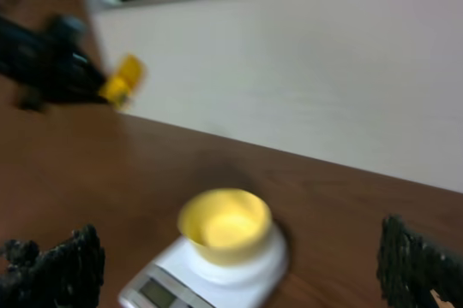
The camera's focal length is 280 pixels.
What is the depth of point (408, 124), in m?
0.521
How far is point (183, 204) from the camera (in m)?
0.545
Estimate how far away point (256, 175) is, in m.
0.603
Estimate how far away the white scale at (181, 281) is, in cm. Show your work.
Actual size ~ 22.7 cm
Edges: (129, 283), (286, 264)
Size in pixels = sqrt((286 - 129)**2 + (283 - 264)**2) = 158 px
Distance = focal length * actual size / size in pixels = 280 * 22.7 / 158 = 40.2 cm
